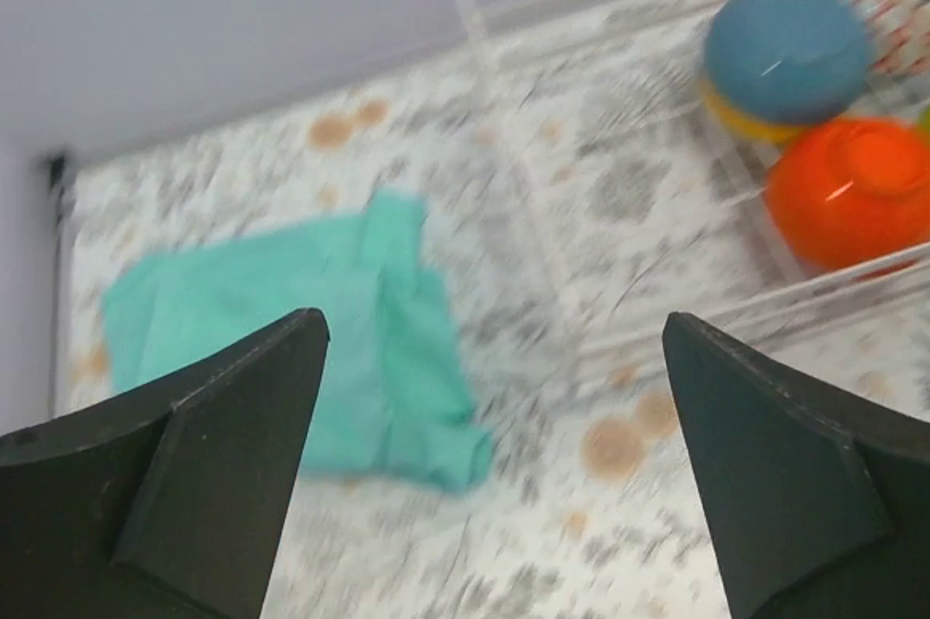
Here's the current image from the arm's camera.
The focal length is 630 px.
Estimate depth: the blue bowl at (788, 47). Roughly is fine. The camera depth at the blue bowl at (788, 47) is 0.41 m.
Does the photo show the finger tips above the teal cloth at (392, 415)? Yes.
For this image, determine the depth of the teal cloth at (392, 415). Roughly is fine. The teal cloth at (392, 415) sits 0.40 m from the camera.
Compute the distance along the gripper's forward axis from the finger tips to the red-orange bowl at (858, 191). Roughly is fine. In the pointing direction, the distance still to close between the jaws and the red-orange bowl at (858, 191) is 0.18 m.
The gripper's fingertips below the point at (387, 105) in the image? Yes.
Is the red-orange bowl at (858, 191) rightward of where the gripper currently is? yes
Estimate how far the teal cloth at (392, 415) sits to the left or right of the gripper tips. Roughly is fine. Centering the tool tip on the teal cloth at (392, 415) calls for a sideways translation of 0.07 m left.
